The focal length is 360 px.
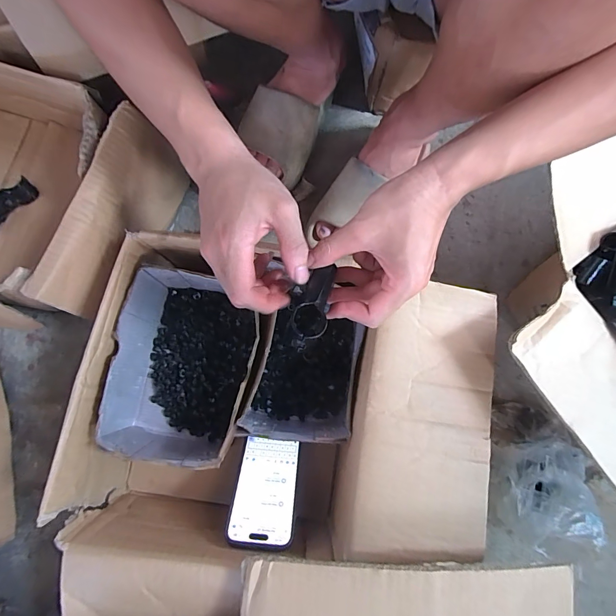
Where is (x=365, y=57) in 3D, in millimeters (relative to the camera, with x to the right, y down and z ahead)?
(86, -374, 545)

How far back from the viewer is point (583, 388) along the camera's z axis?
351mm

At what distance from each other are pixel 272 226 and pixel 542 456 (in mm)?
396

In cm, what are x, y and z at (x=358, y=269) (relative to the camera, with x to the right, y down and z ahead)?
(4.8, -3.6, 34.5)

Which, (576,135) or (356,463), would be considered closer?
(576,135)

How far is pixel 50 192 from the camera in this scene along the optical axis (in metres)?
0.547

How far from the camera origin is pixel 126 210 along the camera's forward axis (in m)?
0.466

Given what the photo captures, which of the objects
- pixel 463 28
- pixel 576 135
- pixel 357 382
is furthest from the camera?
pixel 357 382

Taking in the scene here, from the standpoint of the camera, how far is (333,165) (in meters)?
0.590

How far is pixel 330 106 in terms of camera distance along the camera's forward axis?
59.0 cm

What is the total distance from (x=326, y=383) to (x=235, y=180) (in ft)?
0.954

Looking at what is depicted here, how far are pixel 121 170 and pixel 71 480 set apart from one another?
35.7cm

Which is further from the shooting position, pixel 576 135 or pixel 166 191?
pixel 166 191

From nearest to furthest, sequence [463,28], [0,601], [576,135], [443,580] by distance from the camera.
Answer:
[576,135] < [463,28] < [443,580] < [0,601]

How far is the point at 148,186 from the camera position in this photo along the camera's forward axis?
19.17 inches

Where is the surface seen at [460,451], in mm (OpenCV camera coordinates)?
(156, 147, 373)

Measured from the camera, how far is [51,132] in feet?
1.826

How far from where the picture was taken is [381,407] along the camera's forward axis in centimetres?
37.3

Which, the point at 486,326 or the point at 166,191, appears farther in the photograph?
the point at 166,191

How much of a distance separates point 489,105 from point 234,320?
0.366 m

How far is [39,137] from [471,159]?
627mm

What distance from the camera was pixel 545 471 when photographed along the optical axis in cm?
41.5

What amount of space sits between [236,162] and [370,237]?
0.416 ft
